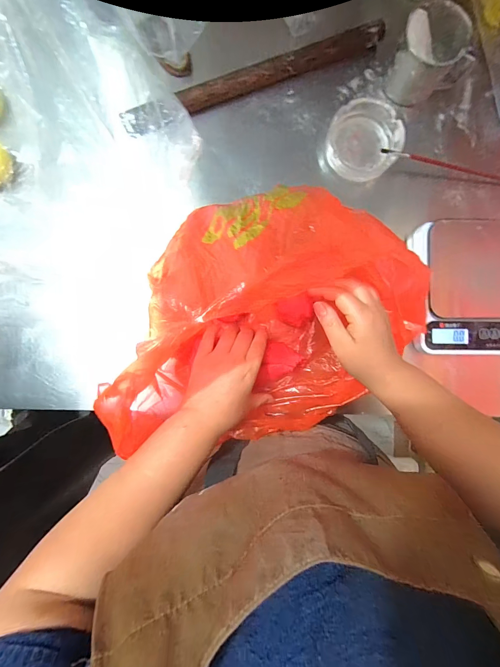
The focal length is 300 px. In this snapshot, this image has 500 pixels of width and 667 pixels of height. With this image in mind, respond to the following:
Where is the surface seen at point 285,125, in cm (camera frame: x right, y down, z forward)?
(5.3, -31.0, 45.1)

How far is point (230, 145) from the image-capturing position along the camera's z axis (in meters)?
0.46

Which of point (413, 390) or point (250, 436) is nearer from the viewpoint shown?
point (413, 390)

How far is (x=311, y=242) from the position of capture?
251mm

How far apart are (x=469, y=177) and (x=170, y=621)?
603mm

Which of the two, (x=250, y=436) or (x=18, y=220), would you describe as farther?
(x=18, y=220)

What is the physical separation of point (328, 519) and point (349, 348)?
0.19 meters

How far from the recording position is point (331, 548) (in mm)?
139

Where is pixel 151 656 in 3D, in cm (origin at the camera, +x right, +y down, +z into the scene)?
(-4.7, 15.2, 14.3)

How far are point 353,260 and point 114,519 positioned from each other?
1.011 ft

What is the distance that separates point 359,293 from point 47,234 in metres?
0.44

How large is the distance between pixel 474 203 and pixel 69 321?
0.65 m

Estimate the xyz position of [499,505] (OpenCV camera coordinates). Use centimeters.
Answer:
(21.5, 14.8, 26.0)

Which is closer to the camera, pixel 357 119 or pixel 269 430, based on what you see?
pixel 269 430

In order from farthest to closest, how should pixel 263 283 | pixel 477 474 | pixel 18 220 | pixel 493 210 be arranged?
pixel 493 210
pixel 18 220
pixel 477 474
pixel 263 283

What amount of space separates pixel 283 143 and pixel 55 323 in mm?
436

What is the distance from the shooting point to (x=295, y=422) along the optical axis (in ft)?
1.33

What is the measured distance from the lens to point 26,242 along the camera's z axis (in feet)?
1.40

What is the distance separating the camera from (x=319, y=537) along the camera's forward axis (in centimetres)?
14.5

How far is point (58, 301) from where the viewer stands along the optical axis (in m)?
0.45

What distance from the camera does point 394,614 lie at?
0.483 ft

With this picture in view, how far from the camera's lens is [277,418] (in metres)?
0.41

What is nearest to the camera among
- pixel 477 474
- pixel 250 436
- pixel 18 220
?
pixel 477 474
